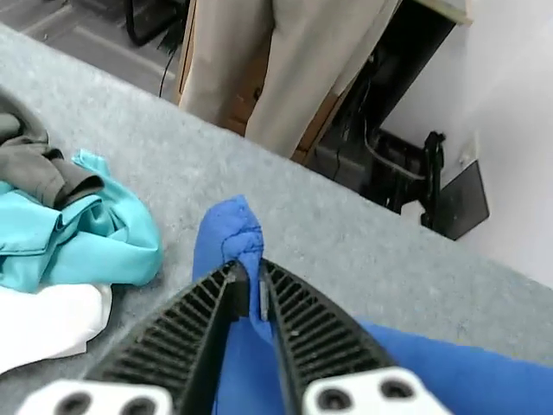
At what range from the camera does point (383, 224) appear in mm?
579

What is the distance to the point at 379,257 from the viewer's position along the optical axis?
0.541 metres

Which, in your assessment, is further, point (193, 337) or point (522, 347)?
point (522, 347)

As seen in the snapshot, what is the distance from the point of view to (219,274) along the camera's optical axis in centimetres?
12.3

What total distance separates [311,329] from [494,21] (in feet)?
4.502

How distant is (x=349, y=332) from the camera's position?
0.093m

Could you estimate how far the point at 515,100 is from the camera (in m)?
1.051

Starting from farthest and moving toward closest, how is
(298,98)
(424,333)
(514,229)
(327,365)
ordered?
1. (514,229)
2. (298,98)
3. (424,333)
4. (327,365)

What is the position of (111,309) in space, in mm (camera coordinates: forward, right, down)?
(405, -160, 109)

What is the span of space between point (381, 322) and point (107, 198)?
0.359m

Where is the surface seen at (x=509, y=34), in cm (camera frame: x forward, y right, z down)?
(110.1, 68.1, -47.2)

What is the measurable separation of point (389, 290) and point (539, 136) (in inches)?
27.90

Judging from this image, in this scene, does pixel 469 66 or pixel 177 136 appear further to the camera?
pixel 469 66

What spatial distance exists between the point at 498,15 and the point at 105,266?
127.7cm

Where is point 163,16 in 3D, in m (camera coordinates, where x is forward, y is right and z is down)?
(1.824, -0.475, -0.858)

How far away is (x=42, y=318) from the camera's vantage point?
0.368 m

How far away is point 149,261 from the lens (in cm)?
41.9

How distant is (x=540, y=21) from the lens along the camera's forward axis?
993 mm

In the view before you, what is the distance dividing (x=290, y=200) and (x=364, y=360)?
483mm

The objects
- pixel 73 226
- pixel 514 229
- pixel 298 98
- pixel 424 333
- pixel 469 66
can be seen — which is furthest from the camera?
pixel 469 66

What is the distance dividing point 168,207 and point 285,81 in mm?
402

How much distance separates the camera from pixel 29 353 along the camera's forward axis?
0.352 m

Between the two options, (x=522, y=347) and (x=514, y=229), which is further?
(x=514, y=229)
